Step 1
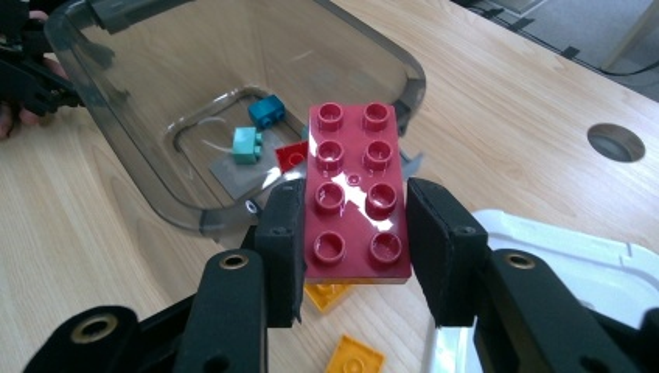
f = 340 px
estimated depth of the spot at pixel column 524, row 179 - 12.0 inches
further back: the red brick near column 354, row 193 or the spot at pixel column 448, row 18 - the spot at pixel column 448, row 18
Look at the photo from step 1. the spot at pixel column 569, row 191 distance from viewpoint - 11.7 inches
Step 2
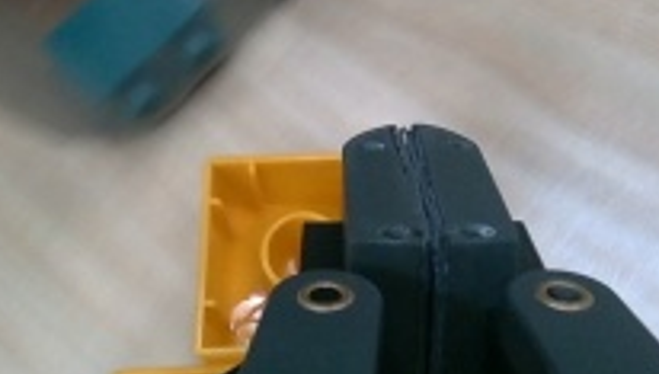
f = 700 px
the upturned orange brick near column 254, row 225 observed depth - 4.9 inches
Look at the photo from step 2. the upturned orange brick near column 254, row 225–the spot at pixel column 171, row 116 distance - 1.7 inches
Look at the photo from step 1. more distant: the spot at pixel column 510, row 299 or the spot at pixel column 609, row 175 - the spot at pixel column 609, row 175
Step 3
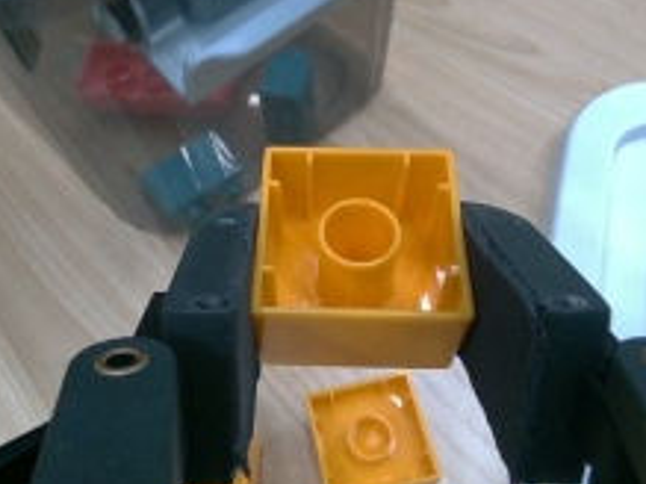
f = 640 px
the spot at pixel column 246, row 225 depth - 3.8 inches
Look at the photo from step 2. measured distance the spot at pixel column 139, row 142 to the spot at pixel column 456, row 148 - 3.3 inches
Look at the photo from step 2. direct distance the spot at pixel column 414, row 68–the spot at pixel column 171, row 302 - 2.6 inches
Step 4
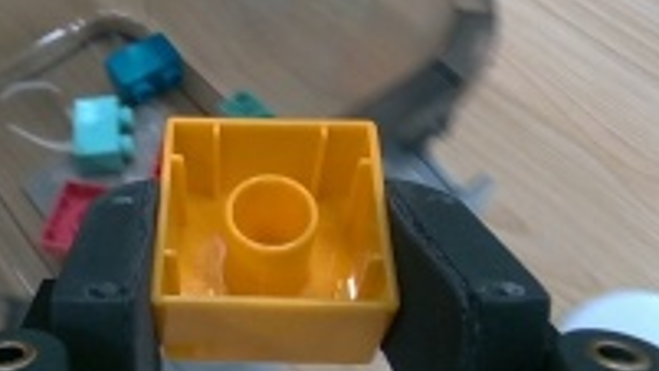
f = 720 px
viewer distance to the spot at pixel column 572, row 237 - 12.0 inches
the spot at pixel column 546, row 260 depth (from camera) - 11.8 inches
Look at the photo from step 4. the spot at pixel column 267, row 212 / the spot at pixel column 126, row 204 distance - 1.0 inches
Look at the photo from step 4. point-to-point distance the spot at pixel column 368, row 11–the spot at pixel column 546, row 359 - 6.9 inches
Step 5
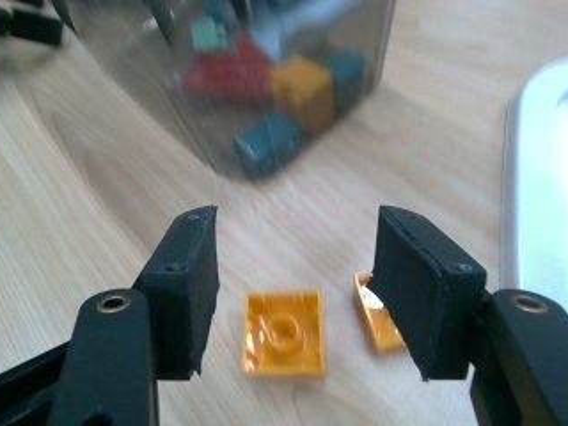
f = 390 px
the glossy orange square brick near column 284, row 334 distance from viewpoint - 6.4 inches
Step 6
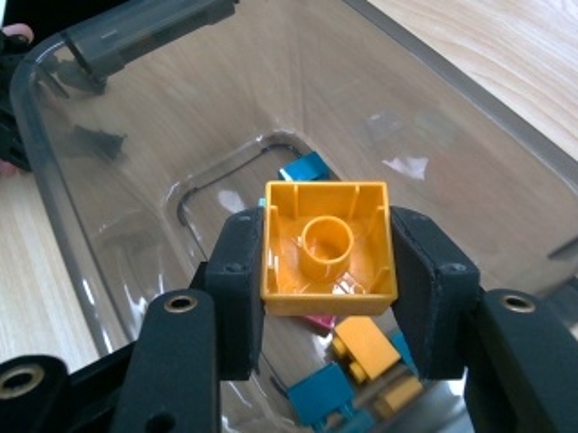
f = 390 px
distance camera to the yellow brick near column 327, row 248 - 4.6 inches
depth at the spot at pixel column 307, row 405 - 8.0 inches
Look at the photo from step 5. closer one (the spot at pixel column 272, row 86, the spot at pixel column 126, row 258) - the spot at pixel column 272, row 86
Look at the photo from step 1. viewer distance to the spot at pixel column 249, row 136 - 12.2 inches
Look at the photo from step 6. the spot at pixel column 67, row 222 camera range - 5.6 inches
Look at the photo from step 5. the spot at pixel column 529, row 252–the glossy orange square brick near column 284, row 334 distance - 4.3 inches
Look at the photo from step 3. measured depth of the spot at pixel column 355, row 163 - 4.6 inches
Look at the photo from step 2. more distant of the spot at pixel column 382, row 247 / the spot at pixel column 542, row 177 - the spot at pixel column 542, row 177
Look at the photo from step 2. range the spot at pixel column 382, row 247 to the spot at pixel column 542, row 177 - 2.3 inches
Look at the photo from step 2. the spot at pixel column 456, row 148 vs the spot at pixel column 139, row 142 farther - the spot at pixel column 139, row 142
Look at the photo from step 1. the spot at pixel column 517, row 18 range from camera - 60.9 inches
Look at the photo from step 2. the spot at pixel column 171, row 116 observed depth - 6.1 inches
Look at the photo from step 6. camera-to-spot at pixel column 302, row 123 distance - 11.9 inches
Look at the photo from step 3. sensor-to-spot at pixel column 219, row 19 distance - 5.9 inches
